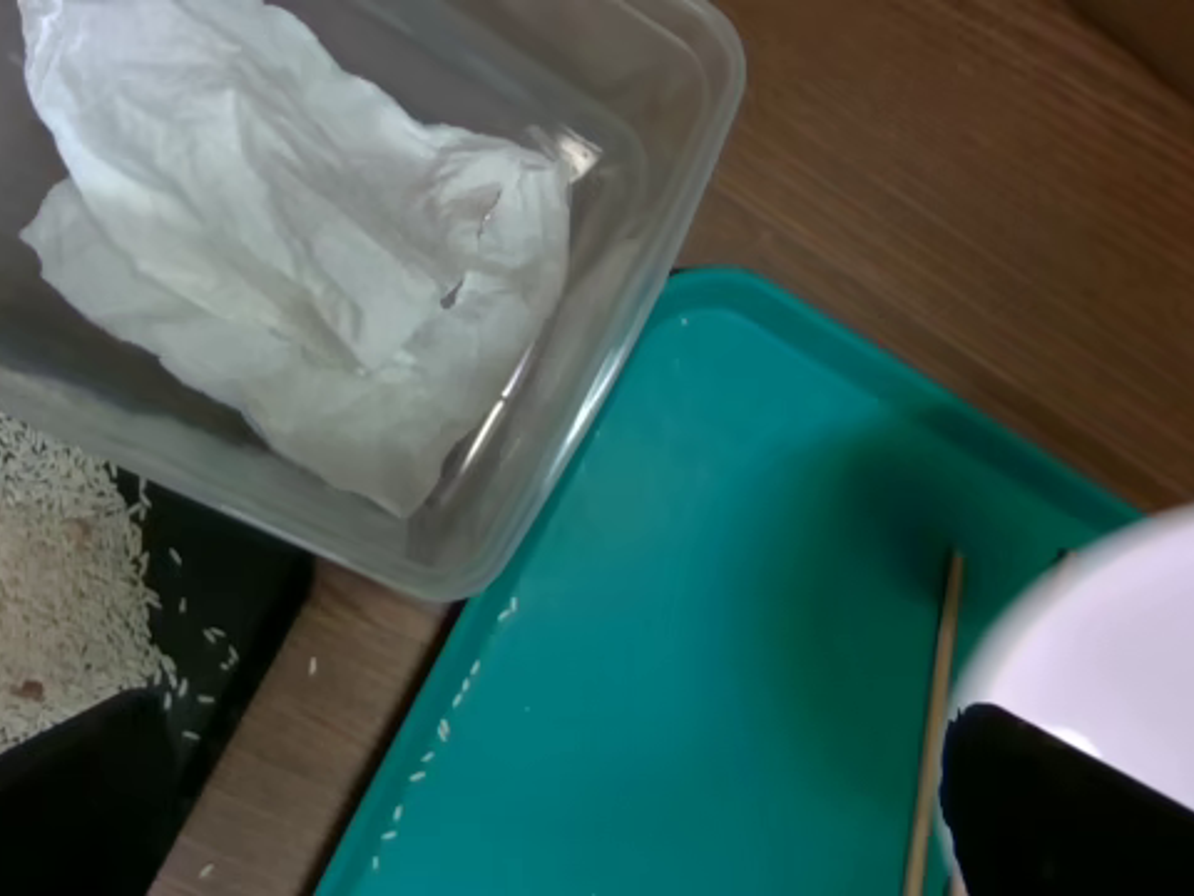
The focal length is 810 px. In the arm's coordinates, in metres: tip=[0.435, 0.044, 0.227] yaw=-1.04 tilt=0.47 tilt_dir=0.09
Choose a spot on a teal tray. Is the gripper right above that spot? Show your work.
Teal tray: at (677, 685)
Where the gripper would land: (454, 553)
Gap right in the picture: about 0.103 m
Gap up in the picture: about -0.074 m
Picture right, in the arm's axes = (cos(yaw), sin(yaw)) = (cos(-1.04), sin(-1.04)) = (0.506, -0.862)
Picture up, in the arm's axes = (-sin(yaw), cos(yaw)) = (0.862, 0.506)
Move = gap right * picture right + gap up * picture up = 0.103 * (0.506, -0.862) + (-0.074) * (0.862, 0.506) = (-0.012, -0.126) m
Goal = tip + move = (0.435, 0.044) + (-0.012, -0.126) = (0.423, -0.082) m
Length of the move = sqrt((-0.012)^2 + (-0.126)^2) = 0.127 m
Lined up (within 0.02 m)? 0.127 >= 0.02, so no
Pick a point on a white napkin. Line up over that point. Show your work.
White napkin: at (307, 240)
Where the gripper would land: (454, 553)
Gap right in the picture: about -0.043 m
Gap up in the picture: about 0.093 m
Picture right, in the arm's axes = (cos(yaw), sin(yaw)) = (cos(-1.04), sin(-1.04)) = (0.506, -0.862)
Picture up, in the arm's axes = (-sin(yaw), cos(yaw)) = (0.862, 0.506)
Move = gap right * picture right + gap up * picture up = -0.043 * (0.506, -0.862) + 0.093 * (0.862, 0.506) = (0.058, 0.084) m
Goal = tip + move = (0.435, 0.044) + (0.058, 0.084) = (0.493, 0.128) m
Length of the move = sqrt(0.058^2 + 0.084^2) = 0.102 m
Lined up before moving (within 0.02 m)? 0.102 >= 0.02, so no
